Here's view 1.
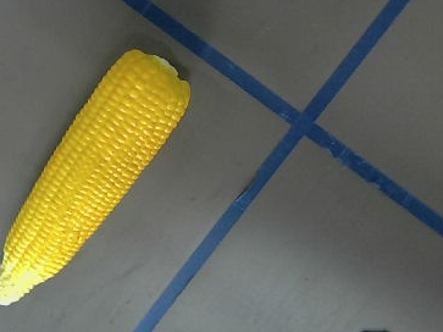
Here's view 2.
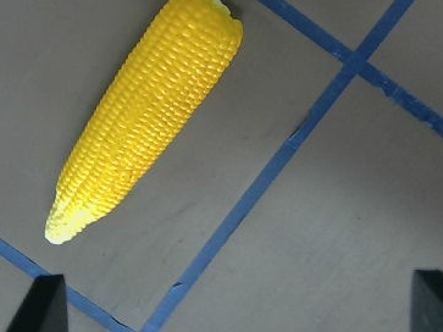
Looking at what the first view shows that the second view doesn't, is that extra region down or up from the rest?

Up.

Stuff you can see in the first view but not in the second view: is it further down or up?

Up.

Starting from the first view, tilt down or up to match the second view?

Down.

